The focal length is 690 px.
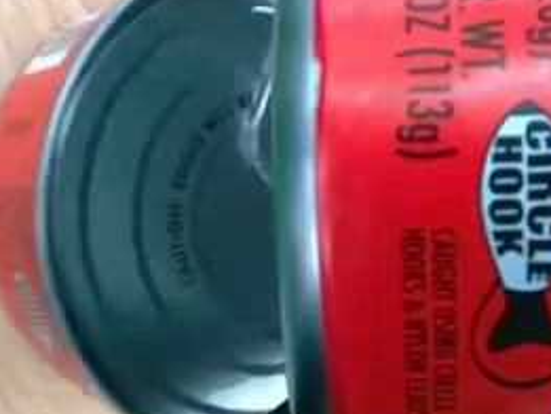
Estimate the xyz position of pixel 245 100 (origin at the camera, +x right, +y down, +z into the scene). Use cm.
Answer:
(-0.4, -1.6, 11.0)

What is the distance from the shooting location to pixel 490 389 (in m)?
0.059

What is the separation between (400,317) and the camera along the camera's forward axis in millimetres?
59

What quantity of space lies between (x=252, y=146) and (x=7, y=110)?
0.040m

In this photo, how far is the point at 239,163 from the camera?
110 mm

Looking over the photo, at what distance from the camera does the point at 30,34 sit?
128mm

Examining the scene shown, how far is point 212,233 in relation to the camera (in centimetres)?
10.8

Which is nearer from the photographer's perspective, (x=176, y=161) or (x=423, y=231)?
(x=423, y=231)

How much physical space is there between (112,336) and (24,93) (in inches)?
1.59

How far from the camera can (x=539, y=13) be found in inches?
2.25

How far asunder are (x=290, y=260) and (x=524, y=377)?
24 mm

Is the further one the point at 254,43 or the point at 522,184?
the point at 254,43

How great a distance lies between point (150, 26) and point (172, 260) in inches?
1.32

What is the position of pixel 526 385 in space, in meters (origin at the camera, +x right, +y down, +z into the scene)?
(0.023, 0.016, 0.058)

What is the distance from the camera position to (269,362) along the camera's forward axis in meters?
0.114

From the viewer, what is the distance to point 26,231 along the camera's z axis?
3.96 inches

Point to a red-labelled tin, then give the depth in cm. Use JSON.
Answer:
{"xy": [507, 205], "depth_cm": 5.6}

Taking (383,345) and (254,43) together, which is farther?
(254,43)
